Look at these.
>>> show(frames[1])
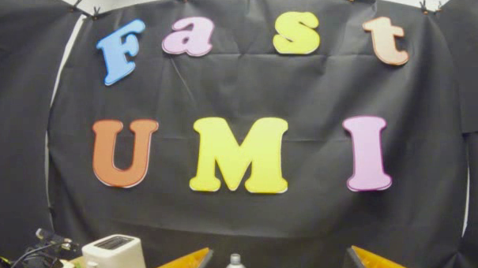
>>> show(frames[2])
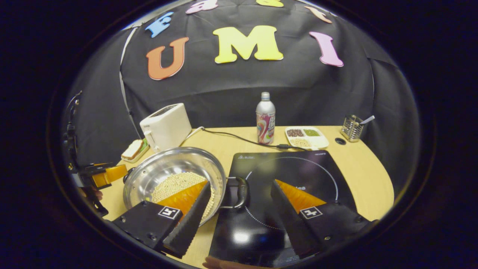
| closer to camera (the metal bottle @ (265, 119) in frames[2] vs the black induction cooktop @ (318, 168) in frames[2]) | The black induction cooktop. |
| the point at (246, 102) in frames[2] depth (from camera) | 62.1 cm. |
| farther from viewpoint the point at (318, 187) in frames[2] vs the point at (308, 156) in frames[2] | The point at (308, 156) in frames[2]. |
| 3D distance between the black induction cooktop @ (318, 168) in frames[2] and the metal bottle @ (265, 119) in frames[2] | 23.2 cm. |
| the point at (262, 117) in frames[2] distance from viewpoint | 38.5 cm. |
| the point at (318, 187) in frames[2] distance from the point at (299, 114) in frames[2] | 53.2 cm. |
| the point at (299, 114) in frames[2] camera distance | 61.7 cm. |
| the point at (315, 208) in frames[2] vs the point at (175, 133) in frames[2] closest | The point at (315, 208) in frames[2]. |
